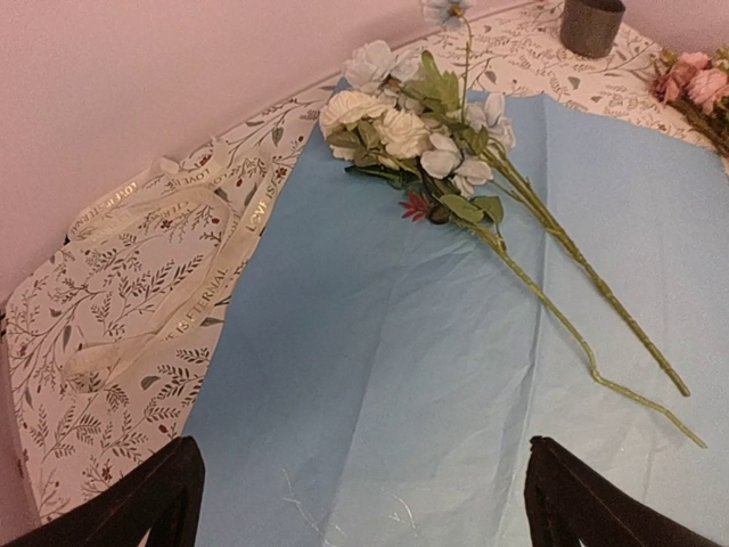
(1) How far off is the surface at [191, 205] from whoever took this picture?
Solution: Close to 40.4cm.
(2) How far off is the surface at [384, 402] from whoever took this picture?
Solution: Close to 28.6cm.
(3) How far off is the surface at [616, 91] from whoever took this picture?
Solution: Close to 41.2cm.
(4) How far off is the surface at [134, 246] from whoever took this picture?
Solution: Close to 39.2cm.
(5) How far off is the surface at [121, 402] from whoever took this picture?
Solution: Close to 31.0cm.
(6) How far off is the surface at [114, 65] from whoever took this picture?
Solution: Close to 32.2cm.
(7) What's the camera depth reading for the surface at [657, 106]?
Solution: It's about 39.4cm away.
(8) What is the Euclidean distance between the surface at [121, 402] and the surface at [114, 65]?
Solution: Straight line: 35.1cm.
